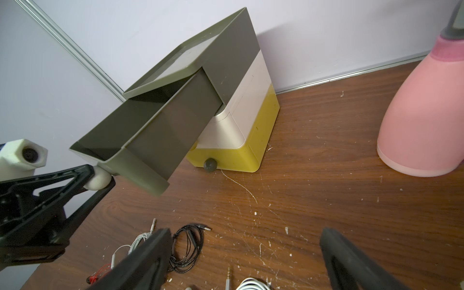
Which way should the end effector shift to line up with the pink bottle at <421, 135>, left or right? Right.
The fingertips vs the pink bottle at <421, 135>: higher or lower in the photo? Lower.
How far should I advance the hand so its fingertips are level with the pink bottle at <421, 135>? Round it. About 10 centimetres.
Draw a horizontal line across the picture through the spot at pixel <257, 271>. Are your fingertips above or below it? Above.
